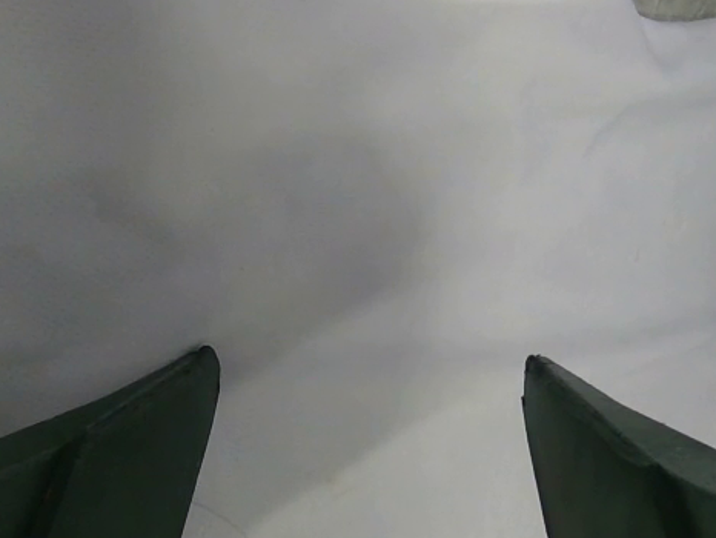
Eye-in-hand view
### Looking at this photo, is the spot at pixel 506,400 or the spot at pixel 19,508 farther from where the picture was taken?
spot at pixel 506,400

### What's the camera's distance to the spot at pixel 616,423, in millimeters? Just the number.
96

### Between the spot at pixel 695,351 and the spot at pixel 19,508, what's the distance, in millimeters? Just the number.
368

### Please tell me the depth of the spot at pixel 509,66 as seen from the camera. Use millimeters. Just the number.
196

